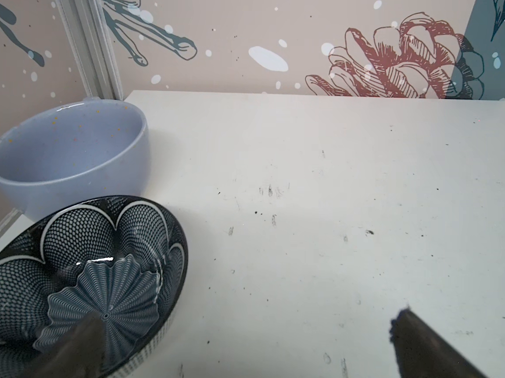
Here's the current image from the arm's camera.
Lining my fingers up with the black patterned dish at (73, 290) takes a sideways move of 11.3 centimetres left.
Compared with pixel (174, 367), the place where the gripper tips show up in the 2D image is higher.
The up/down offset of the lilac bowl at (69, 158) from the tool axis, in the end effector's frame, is 4.4 centimetres down.
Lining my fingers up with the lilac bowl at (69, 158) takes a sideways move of 16.8 centimetres left.
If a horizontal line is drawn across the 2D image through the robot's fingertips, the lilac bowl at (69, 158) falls above it.
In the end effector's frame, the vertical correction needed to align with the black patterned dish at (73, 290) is 7.6 centimetres down.
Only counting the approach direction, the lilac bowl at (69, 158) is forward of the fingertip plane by 19.5 centimetres.
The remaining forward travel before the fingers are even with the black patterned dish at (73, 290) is 7.8 centimetres.
